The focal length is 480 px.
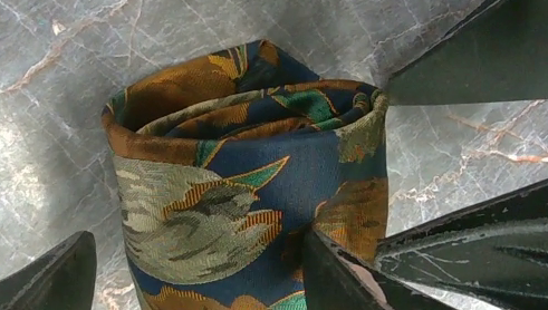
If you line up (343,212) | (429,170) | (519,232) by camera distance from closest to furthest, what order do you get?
(519,232) → (343,212) → (429,170)

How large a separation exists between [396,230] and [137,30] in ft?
0.454

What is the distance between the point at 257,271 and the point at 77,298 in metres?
0.050

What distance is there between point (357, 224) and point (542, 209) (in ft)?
0.162

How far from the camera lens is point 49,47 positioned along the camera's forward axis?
0.163 metres

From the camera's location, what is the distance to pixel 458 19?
0.210m

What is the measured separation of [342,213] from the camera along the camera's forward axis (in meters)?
0.145

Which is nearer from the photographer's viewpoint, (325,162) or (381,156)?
(325,162)

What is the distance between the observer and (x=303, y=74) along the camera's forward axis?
0.190 meters

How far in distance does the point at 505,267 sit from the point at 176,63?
0.123m

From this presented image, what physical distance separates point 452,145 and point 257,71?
0.095m

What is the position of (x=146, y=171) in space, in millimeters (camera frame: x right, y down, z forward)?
(-34, 4, 126)

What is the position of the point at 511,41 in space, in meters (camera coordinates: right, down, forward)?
(0.079, -0.038, 0.178)

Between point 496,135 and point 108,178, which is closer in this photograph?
point 108,178

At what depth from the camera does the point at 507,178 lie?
0.234 m

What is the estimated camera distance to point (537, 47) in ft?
0.581

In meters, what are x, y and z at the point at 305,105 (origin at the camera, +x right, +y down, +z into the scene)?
(0.010, -0.017, 0.171)

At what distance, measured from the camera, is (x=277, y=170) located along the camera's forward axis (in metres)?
0.127

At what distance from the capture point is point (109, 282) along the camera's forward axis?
0.185 metres

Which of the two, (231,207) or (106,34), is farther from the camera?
(106,34)

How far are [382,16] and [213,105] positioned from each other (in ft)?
0.258

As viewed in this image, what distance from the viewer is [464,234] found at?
12.9cm

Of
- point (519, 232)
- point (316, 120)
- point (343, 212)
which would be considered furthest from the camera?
point (316, 120)
